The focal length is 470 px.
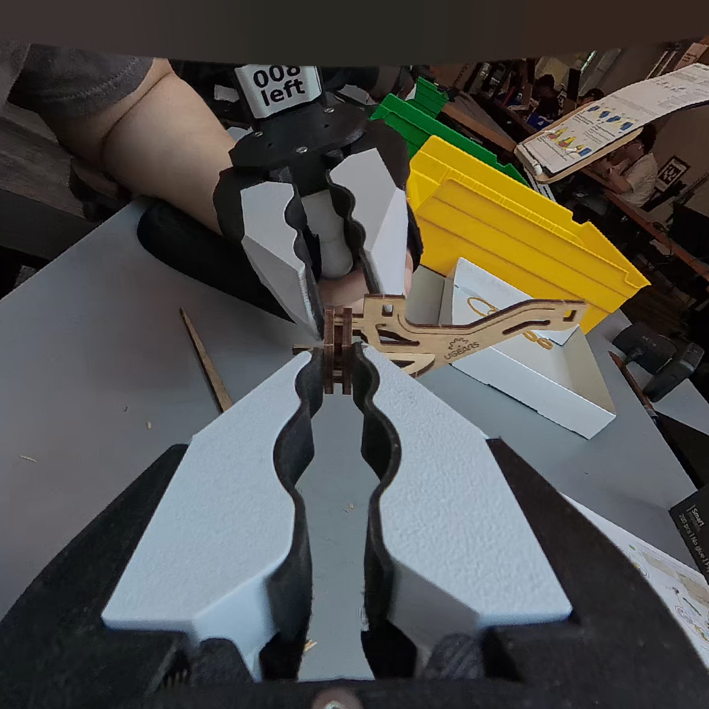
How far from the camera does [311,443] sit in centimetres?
10.9

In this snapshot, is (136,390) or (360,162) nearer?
(360,162)

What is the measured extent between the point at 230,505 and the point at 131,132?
1.260ft

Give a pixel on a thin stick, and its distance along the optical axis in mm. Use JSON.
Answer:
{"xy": [205, 359], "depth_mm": 285}

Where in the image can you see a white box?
(530, 371)

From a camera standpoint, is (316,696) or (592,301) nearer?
(316,696)

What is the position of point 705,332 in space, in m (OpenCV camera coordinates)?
(1.711, -0.093, 2.364)

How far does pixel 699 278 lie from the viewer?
7.170ft

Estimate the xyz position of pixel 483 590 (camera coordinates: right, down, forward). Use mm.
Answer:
(18, 34, 65)

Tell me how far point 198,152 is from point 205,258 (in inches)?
3.36

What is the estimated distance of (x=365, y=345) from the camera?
0.140 m

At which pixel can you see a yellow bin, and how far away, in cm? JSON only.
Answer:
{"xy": [512, 225], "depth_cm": 54.1}

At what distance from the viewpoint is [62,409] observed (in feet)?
0.722

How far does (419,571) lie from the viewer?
6.8cm

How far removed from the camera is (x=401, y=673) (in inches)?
7.62

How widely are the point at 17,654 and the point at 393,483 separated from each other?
5.9 centimetres

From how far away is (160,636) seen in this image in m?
0.059

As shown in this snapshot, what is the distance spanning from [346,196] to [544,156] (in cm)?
123.0

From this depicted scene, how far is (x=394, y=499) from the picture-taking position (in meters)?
0.081
